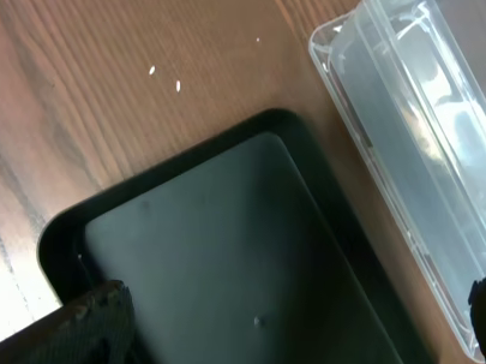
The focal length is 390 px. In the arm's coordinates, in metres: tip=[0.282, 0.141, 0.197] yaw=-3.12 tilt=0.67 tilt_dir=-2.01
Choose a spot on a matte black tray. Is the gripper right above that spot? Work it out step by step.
Matte black tray: pixel (226, 233)
Going straight down, the gripper lands at: (205, 242)
Offset right in the picture ≈ 0.015 m
Offset up in the picture ≈ 0.007 m
Picture right, in the arm's axes = (cos(yaw), sin(yaw)) = (cos(-3.12), sin(-3.12)) = (-1.000, -0.022)
Picture up, in the arm's axes = (-sin(yaw), cos(yaw)) = (0.022, -1.000)
Move = offset right × picture right + offset up × picture up = 0.015 × (-1.000, -0.022) + 0.007 × (0.022, -1.000) = (-0.015, -0.007) m
Goal = tip + move = (0.282, 0.141) + (-0.015, -0.007) = (0.267, 0.134) m
Distance to move = √((-0.015)² + (-0.007)²) = 0.017 m
Lined up (within 0.02 m)? 0.017 < 0.02, so yes
